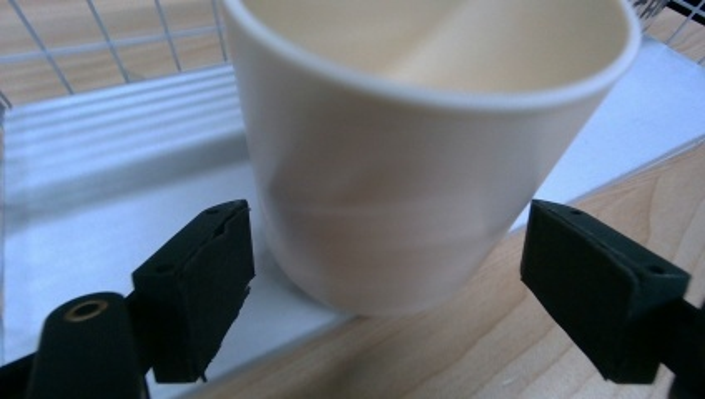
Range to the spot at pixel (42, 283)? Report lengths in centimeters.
12.0
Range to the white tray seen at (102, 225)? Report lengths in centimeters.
13.4
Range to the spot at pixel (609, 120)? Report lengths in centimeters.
20.0
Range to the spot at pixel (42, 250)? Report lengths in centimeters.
12.7
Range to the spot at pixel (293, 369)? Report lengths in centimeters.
12.6
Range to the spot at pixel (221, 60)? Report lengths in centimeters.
22.1
